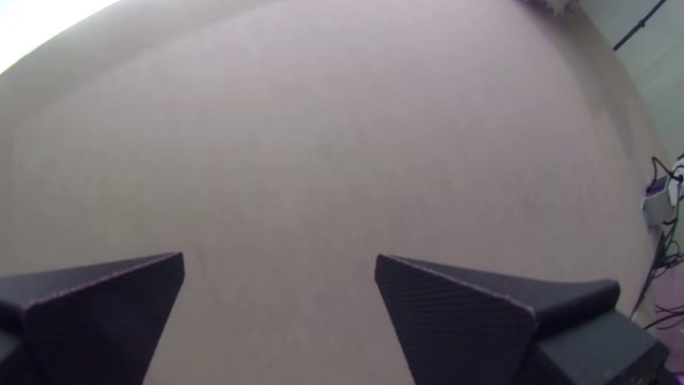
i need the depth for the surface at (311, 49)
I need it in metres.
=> 0.321
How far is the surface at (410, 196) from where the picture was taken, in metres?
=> 0.299
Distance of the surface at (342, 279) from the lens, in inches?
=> 10.4
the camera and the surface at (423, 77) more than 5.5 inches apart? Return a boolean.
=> true
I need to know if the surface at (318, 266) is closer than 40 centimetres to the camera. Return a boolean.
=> true
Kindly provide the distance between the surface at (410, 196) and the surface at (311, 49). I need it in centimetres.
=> 18.0
